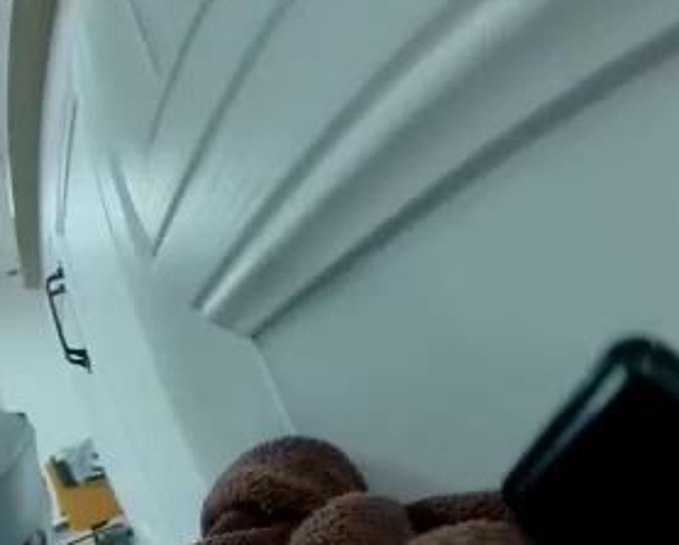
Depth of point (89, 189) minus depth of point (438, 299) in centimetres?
16.4cm
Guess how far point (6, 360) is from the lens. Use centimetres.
273.0cm
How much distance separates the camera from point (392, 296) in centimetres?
7.1cm
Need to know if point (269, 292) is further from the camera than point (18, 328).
no
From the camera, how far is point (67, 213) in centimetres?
30.8cm
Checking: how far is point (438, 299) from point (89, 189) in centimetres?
25.7cm
